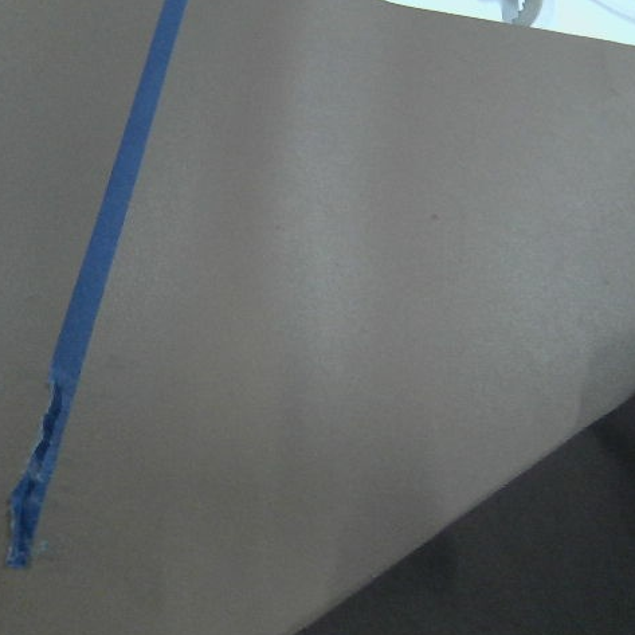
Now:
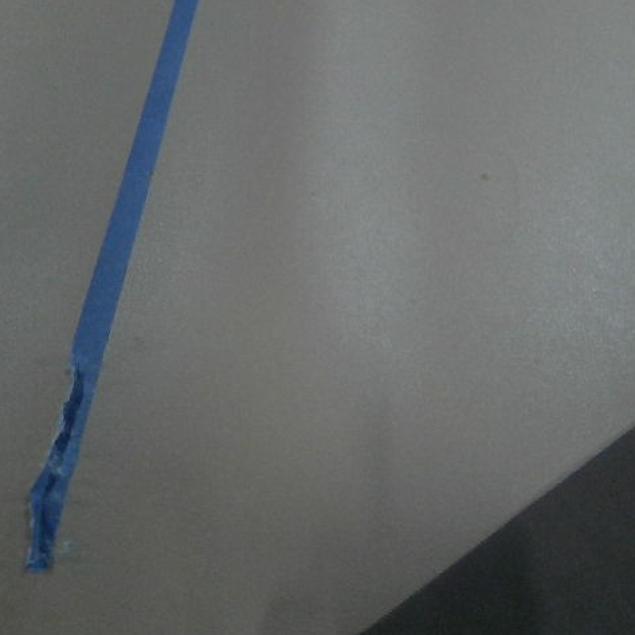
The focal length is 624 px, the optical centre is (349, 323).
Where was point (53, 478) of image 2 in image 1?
[32, 483]
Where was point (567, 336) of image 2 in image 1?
[499, 367]
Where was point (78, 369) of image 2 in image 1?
[57, 384]
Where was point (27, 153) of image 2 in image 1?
[12, 175]
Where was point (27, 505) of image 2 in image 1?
[8, 507]
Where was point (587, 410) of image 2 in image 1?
[512, 435]
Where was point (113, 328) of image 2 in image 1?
[90, 346]
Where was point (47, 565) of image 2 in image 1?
[26, 562]
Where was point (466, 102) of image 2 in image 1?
[423, 145]
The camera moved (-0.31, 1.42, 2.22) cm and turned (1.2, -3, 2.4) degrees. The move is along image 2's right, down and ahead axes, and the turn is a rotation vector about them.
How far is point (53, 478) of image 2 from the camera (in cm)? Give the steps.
Match in image 1: (32, 483)
Lens distortion: small
Corrected for the turn = (32, 483) rotated by (-1.2, 3, -2.4) degrees = (77, 505)
Disparity in y = 505 - 478 = 27 px
Pixels from centre = 505 - 323 = 182 px
Depth = (focal length · move down - pixels from centre · move ahead) / disparity = (624 · 1.42 - 182 · 2.22) / 27 = (886.08 - 404.04) / 27 = 482.04 / 27 = 17.9 cm
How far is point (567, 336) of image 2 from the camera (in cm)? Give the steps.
Match in image 1: (499, 367)
Lens distortion: small
Corrected for the turn = (499, 367) rotated by (-1.2, 3, -2.4) degrees = (536, 374)
Disparity in y = 374 - 336 = 38 px
Pixels from centre = 374 - 323 = 51 px
Depth = (focal length · move down - pixels from centre · move ahead) / disparity = (624 · 1.42 - 51 · 2.22) / 38 = (886.08 - 113.22) / 38 = 772.86 / 38 = 20.3 cm
